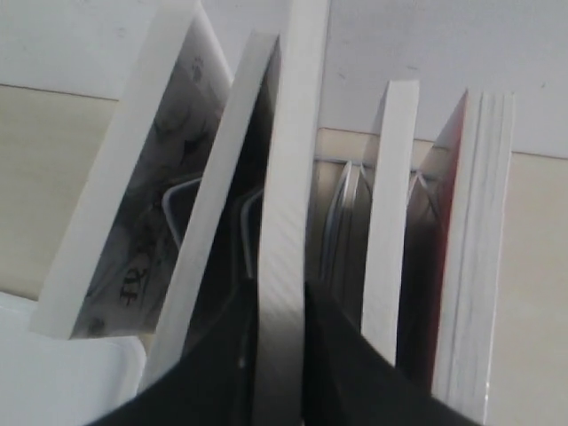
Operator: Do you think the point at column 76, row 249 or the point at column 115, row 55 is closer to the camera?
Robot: The point at column 76, row 249
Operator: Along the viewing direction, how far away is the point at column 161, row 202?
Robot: 199 mm
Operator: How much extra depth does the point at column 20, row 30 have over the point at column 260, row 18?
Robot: 84 mm
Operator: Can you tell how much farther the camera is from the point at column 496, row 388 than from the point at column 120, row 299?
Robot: 131 mm
